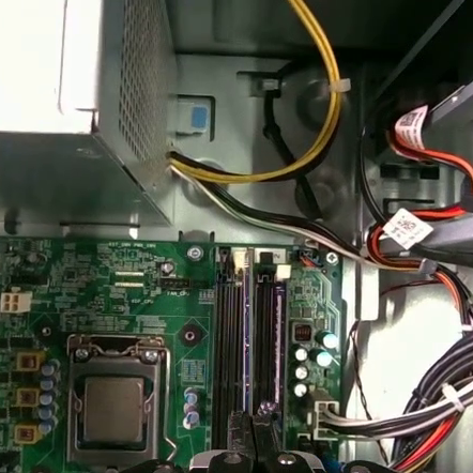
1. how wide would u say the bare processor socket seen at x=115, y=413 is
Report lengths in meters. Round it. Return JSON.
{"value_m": 0.03}
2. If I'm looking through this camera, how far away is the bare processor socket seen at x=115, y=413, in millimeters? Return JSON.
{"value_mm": 215}
